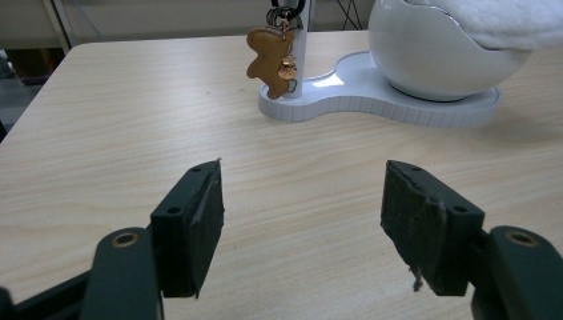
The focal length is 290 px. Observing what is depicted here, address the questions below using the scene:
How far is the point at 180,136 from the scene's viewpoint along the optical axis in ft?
0.736

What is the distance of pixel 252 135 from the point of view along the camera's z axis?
0.230m

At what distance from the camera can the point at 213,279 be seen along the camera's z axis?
0.437 feet

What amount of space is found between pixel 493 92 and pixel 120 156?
0.337 metres

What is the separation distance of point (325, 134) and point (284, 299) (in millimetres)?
142

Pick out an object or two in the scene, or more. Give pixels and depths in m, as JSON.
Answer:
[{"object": "brown bear-shaped keychain", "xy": [270, 56], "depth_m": 0.228}]

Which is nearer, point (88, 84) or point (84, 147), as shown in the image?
point (84, 147)

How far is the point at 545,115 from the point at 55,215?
1.363 ft

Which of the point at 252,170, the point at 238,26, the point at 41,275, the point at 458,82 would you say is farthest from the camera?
the point at 238,26

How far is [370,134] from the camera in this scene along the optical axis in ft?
0.790

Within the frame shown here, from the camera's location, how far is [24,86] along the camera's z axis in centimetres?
173.5

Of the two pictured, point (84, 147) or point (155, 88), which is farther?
point (155, 88)

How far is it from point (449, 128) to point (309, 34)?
308mm

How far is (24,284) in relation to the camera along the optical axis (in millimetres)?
127

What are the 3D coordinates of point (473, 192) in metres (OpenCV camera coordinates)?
(0.127, 0.022, 0.190)

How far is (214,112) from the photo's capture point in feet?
0.840

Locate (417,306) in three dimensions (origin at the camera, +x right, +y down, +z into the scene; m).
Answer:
(0.061, 0.065, 0.128)

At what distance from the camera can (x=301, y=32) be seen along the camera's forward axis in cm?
22.7
